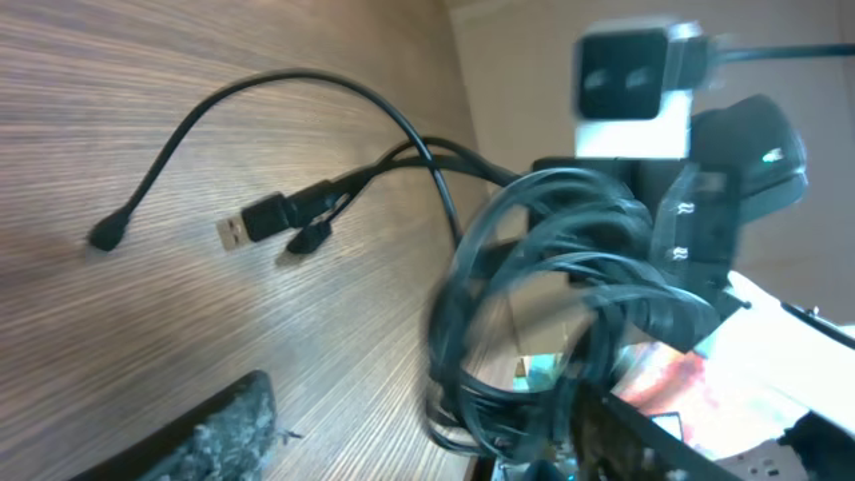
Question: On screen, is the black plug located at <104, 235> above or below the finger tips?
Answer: above

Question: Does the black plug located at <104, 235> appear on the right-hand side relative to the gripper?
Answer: no

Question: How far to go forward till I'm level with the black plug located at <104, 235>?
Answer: 9.5 centimetres

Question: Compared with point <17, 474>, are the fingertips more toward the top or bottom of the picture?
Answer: top

